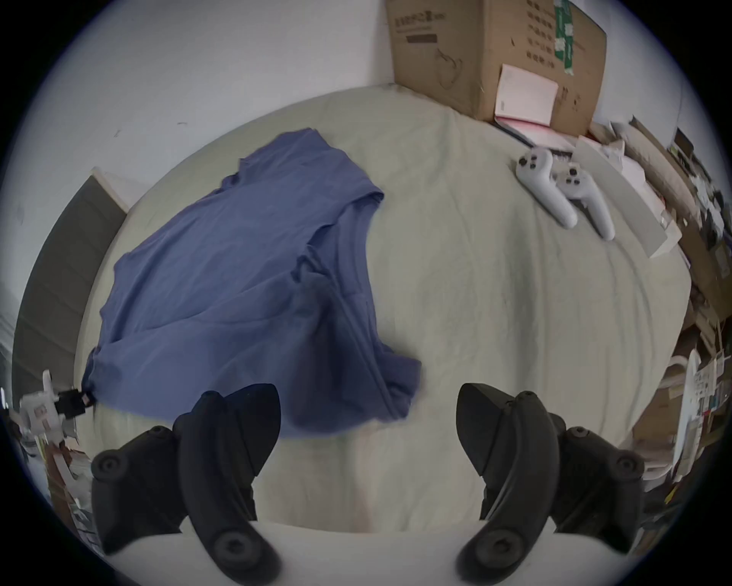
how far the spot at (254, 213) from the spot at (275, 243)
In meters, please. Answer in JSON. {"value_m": 0.085}
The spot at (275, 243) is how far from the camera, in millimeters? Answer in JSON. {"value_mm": 221}
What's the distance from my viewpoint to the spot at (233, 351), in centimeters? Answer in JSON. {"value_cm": 18.8}
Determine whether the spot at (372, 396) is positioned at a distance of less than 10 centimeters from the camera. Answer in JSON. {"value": false}
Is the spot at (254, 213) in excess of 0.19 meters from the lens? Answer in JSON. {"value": true}
